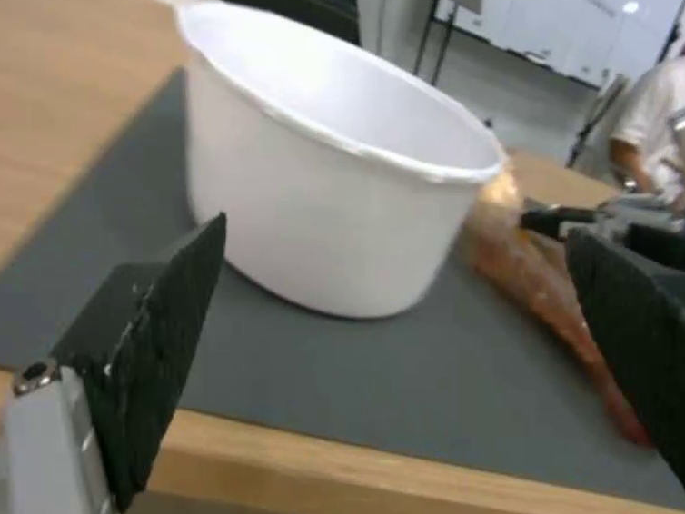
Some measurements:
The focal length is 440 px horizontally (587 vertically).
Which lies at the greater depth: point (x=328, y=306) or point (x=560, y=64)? point (x=560, y=64)
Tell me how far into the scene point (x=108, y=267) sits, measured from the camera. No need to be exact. roughly 10 inches
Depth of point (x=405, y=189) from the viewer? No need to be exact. roughly 9 inches
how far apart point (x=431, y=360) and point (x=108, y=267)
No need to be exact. roughly 8 inches
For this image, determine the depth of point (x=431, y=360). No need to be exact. roughly 11 inches
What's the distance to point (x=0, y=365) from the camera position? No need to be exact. roughly 8 inches
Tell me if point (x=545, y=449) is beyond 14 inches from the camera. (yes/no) no
